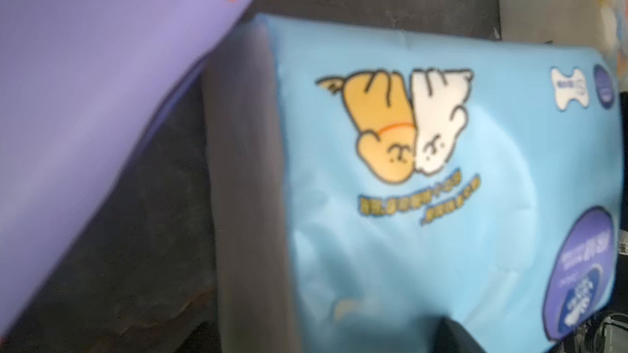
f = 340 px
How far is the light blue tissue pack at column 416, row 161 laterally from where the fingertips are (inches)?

right by 0.7

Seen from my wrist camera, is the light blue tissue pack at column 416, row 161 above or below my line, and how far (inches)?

up by 2.0

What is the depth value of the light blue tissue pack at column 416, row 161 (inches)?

2.8

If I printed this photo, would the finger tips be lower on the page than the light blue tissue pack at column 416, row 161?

yes

